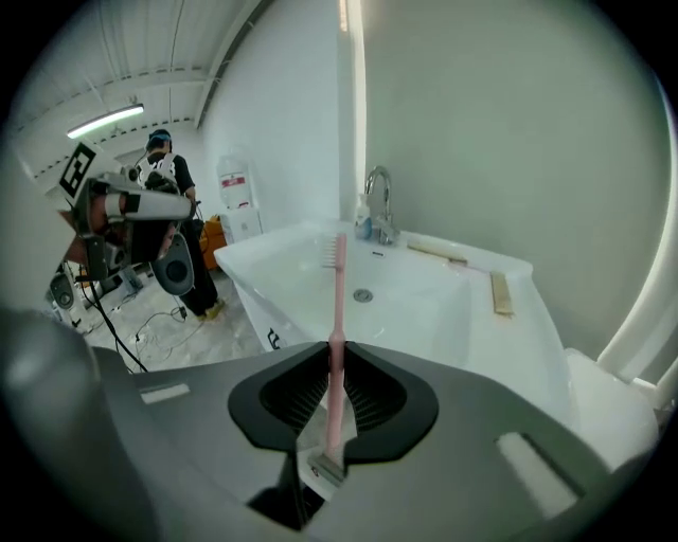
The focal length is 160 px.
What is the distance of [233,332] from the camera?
1.074 m

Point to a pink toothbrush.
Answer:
[337,307]

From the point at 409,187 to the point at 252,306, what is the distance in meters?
0.800

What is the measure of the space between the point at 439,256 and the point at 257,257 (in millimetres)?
605

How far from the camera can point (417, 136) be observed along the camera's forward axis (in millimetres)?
505

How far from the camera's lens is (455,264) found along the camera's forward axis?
44.3 centimetres

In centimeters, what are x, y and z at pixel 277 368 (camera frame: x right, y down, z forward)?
(-3.0, 4.9, 6.5)

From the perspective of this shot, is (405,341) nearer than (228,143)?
Yes

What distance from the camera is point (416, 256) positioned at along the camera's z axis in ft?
1.628

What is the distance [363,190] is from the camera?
0.791 metres

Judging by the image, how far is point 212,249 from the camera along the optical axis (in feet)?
5.494

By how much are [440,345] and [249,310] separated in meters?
0.716

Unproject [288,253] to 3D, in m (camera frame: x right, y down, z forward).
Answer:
(-0.197, -0.046, 0.589)

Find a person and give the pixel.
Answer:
(159, 160)

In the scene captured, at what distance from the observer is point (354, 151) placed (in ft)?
2.146

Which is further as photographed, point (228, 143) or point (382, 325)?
point (228, 143)

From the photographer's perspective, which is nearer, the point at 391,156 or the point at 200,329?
the point at 391,156

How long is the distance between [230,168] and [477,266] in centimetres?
168.3

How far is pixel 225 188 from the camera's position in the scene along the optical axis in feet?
3.594
